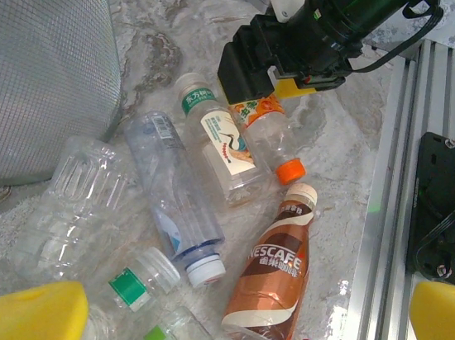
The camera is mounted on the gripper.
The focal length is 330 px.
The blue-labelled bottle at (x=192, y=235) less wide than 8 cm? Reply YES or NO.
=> YES
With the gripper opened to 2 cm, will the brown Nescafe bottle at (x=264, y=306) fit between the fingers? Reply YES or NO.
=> NO
